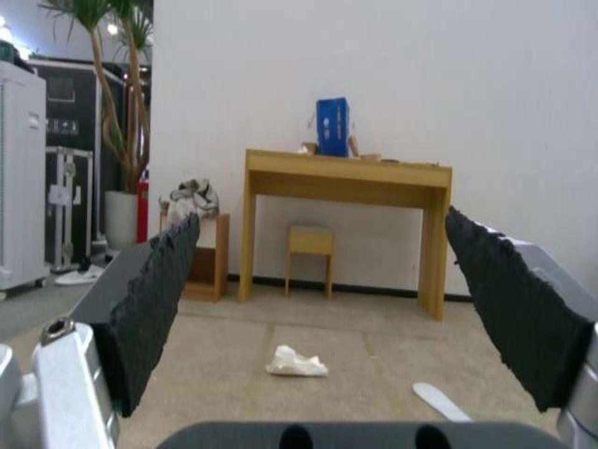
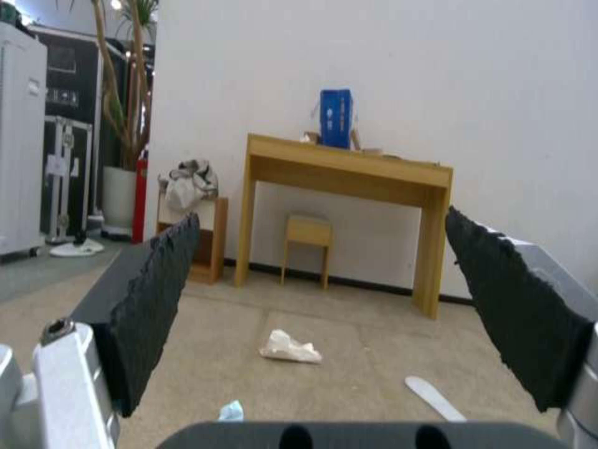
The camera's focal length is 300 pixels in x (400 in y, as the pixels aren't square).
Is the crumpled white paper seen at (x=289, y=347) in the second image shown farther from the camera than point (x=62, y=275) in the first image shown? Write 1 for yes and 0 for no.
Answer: 0
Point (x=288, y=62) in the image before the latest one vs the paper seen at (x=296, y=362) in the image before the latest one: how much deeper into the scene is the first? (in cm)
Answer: about 116 cm
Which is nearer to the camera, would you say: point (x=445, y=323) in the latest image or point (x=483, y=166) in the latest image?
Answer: point (x=445, y=323) in the latest image
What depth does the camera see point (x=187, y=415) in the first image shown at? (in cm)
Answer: about 101 cm
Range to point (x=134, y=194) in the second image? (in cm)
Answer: about 270 cm
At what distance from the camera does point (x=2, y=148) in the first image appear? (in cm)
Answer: about 173 cm
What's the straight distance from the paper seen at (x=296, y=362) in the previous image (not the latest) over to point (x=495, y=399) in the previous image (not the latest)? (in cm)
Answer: about 82 cm
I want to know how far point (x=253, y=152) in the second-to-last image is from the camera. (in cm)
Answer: about 207 cm
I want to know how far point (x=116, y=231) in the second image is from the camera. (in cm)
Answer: about 267 cm
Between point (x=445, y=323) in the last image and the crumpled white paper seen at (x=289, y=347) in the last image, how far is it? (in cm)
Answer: about 128 cm
